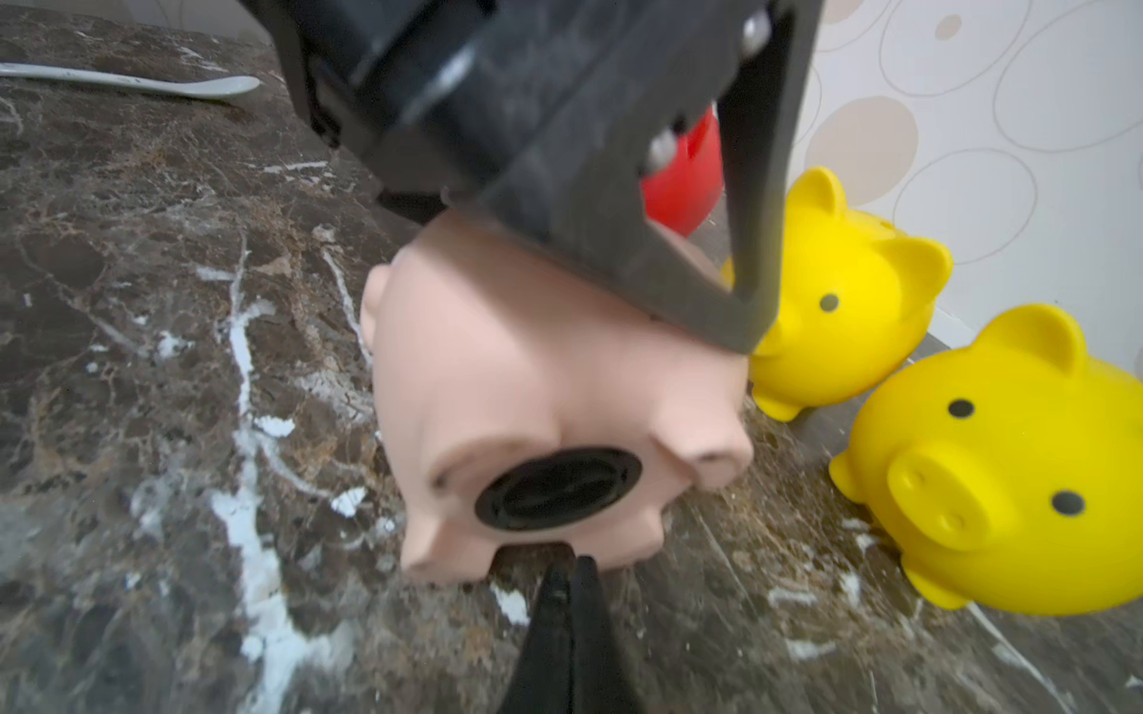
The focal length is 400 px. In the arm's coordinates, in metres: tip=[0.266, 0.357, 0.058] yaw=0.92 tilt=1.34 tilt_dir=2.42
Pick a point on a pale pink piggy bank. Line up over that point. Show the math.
Pale pink piggy bank: at (557, 412)
Where the gripper would land: (528, 644)
Offset right in the picture ≈ -0.015 m, after correcting for the viewing angle (in raw pixels, the point is right of the landing spot)
Offset up in the picture ≈ 0.013 m
Picture right, in the arm's axes = (cos(yaw), sin(yaw)) = (cos(0.92), sin(0.92)) = (0.606, 0.796)
Picture up, in the arm's axes = (-sin(yaw), cos(yaw)) = (-0.796, 0.606)
Move = offset right × picture right + offset up × picture up = -0.015 × (0.606, 0.796) + 0.013 × (-0.796, 0.606) = (-0.019, -0.004) m
New position = tip + move = (0.266, 0.357) + (-0.019, -0.004) = (0.247, 0.353) m
Length of the move = √((-0.019)² + (-0.004)²) = 0.019 m
Lined up before the move (within 0.02 m)? 0.019 < 0.02, so yes
